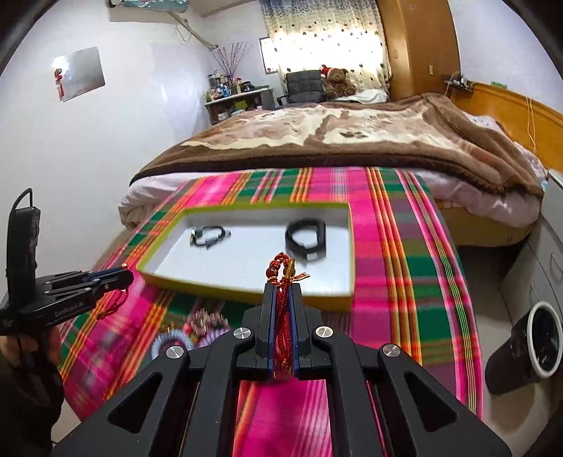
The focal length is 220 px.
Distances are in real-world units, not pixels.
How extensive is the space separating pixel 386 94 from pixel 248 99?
5.309 feet

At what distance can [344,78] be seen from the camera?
191.5 cm

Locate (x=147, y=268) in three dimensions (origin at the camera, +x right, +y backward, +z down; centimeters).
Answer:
(-19.5, -27.3, 4.7)

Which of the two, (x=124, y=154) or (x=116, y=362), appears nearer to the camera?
(x=116, y=362)

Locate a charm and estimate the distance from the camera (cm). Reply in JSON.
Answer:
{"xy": [208, 236], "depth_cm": 33.4}

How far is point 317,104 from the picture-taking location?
1.546 meters

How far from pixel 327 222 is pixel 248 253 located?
0.118 m

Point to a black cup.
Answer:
[525,348]

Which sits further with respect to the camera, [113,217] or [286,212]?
[113,217]

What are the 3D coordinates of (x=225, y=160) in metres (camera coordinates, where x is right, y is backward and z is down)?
(-0.175, -0.653, -0.245)

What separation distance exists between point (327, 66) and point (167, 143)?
1.982 metres

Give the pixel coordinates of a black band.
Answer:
(304, 239)

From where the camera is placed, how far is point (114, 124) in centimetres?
109.5

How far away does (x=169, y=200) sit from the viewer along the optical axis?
477 millimetres

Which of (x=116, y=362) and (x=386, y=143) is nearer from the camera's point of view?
(x=116, y=362)

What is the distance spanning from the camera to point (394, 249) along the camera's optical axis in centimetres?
24.7

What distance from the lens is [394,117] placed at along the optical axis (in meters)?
1.093

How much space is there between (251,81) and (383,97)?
1.608 metres

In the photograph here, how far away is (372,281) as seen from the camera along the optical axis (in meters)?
0.221

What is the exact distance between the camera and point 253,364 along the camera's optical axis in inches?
2.37
